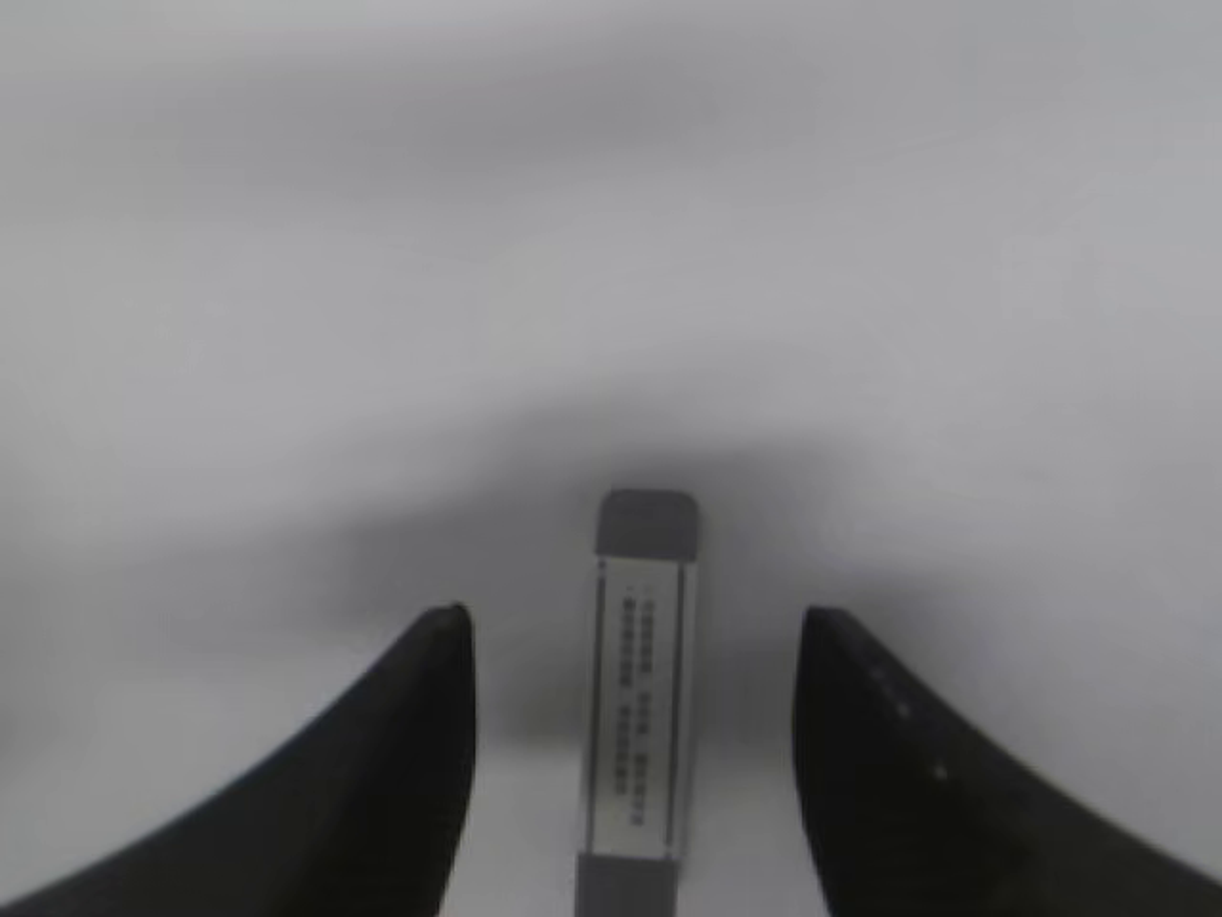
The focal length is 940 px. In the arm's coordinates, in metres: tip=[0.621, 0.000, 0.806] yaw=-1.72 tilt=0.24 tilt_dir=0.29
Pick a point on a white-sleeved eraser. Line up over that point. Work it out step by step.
White-sleeved eraser: at (644, 715)
Spot straight below the gripper: (644, 645)
Error right in the picture ≈ 0.000 m
Error up in the picture ≈ -0.010 m
Picture right, in the arm's axes = (cos(yaw), sin(yaw)) = (cos(-1.72), sin(-1.72)) = (-0.149, -0.989)
Picture up, in the arm's axes = (-sin(yaw), cos(yaw)) = (0.989, -0.149)
Move = error right × picture right + error up × picture up = 0.000 × (-0.149, -0.989) + (-0.010) × (0.989, -0.149) = (-0.010, 0.001) m
New position = tip + move = (0.621, 0.000) + (-0.010, 0.001) = (0.611, 0.001) m
Distance to move = √((-0.010)² + 0.001²) = 0.010 m
Lined up to begin with (within 0.02 m)? 0.010 < 0.02, so yes
